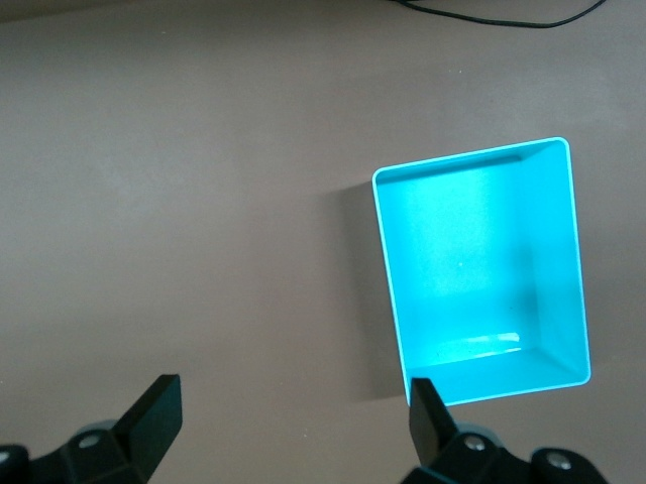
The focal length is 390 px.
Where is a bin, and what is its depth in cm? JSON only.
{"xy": [478, 273], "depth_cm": 58.2}
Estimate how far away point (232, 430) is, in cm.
62.3
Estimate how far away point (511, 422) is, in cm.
61.2
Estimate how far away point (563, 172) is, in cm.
47.3
